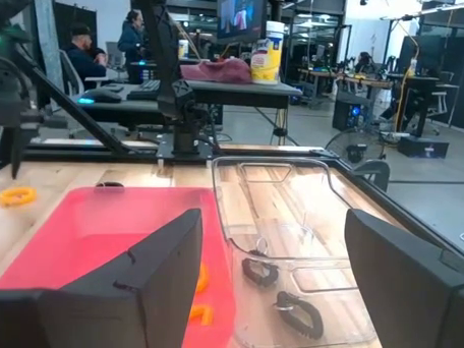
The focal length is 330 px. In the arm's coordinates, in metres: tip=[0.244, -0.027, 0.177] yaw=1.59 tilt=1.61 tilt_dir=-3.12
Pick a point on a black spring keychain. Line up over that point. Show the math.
Black spring keychain: at (287, 302)
Spot straight below the gripper: below the picture
Offset right in the picture ≈ 0.053 m
Offset up in the picture ≈ 0.197 m
Picture right, in the arm's axes = (cos(yaw), sin(yaw)) = (cos(1.59), sin(1.59)) = (-0.019, 1.000)
Picture up, in the arm's axes = (-sin(yaw), cos(yaw)) = (-1.000, -0.019)
Move = offset right · picture right + offset up · picture up = 0.053 · (-0.019, 1.000) + 0.197 · (-1.000, -0.019) = (-0.198, 0.049) m
Target = tip + move = (0.244, -0.027) + (-0.198, 0.049) = (0.046, 0.022) m
Distance to move = √((-0.198)² + 0.049²) = 0.204 m
Lined up already (within 0.02 m)? 0.204 ≥ 0.02, so no
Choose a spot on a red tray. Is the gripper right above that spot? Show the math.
Red tray: at (102, 221)
Spot straight below the gripper: below the picture
Offset right in the picture ≈ -0.190 m
Offset up in the picture ≈ 0.301 m
Picture right, in the arm's axes = (cos(yaw), sin(yaw)) = (cos(1.59), sin(1.59)) = (-0.019, 1.000)
Picture up, in the arm's axes = (-sin(yaw), cos(yaw)) = (-1.000, -0.019)
Move = offset right · picture right + offset up · picture up = -0.190 · (-0.019, 1.000) + 0.301 · (-1.000, -0.019) = (-0.297, -0.196) m
Target = tip + move = (0.244, -0.027) + (-0.297, -0.196) = (-0.053, -0.223) m
Distance to move = √((-0.297)² + (-0.196)²) = 0.356 m
Lined up (within 0.02 m)? 0.356 ≥ 0.02, so no
